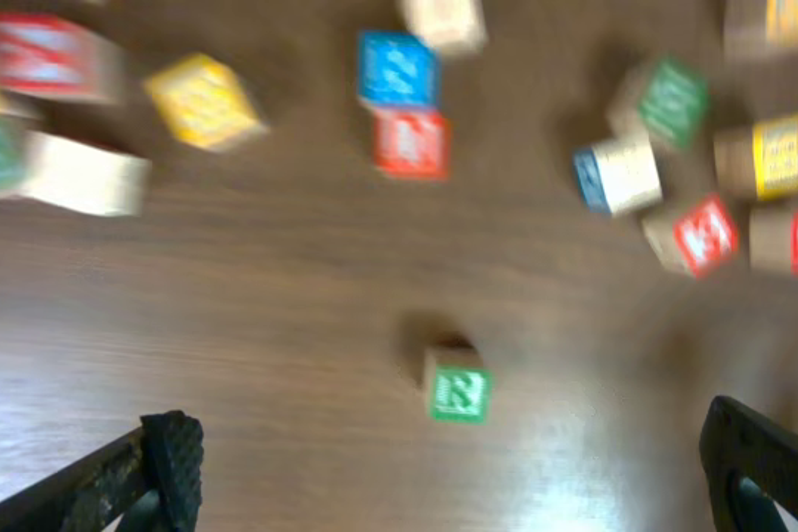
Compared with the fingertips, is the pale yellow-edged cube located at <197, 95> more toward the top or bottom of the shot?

top

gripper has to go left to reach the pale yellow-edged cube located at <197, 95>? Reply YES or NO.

YES

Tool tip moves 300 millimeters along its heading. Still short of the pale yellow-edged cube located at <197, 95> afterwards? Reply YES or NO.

NO

